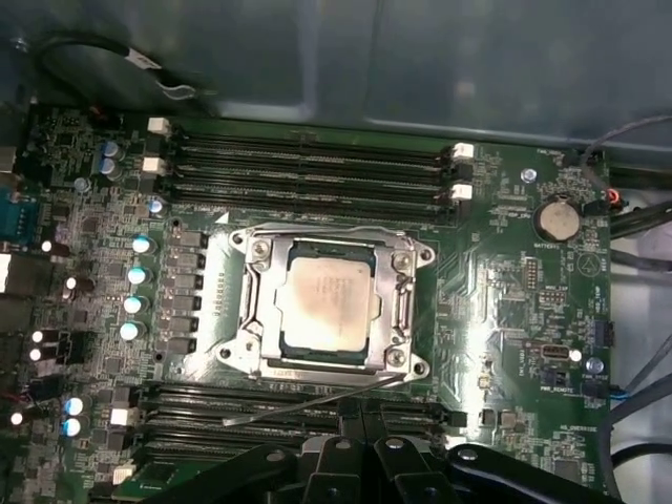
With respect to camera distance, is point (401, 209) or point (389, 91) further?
point (401, 209)

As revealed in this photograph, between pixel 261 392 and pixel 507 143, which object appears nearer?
pixel 261 392

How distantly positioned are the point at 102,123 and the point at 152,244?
0.231 ft

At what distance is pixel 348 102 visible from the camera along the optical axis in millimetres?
194

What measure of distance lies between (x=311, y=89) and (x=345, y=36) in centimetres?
4.2

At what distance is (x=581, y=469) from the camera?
0.199 m

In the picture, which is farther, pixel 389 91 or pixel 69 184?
pixel 69 184

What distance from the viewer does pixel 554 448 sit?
0.655ft

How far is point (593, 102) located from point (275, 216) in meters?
0.152

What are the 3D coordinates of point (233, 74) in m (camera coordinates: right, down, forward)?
(-0.044, -0.081, 0.184)

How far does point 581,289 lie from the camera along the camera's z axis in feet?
0.688

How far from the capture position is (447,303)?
207 mm

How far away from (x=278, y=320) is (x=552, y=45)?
155 mm

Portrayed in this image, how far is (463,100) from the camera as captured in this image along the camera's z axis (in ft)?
0.607

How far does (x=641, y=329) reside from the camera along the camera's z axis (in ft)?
0.728

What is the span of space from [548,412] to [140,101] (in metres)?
0.254

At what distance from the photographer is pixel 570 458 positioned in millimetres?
199

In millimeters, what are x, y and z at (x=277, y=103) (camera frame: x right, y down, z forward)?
(-28, -76, 207)

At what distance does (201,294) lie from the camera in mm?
203

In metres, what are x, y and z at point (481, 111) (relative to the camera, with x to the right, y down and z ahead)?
(0.069, -0.067, 0.193)

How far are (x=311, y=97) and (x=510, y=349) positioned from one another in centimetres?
15.6
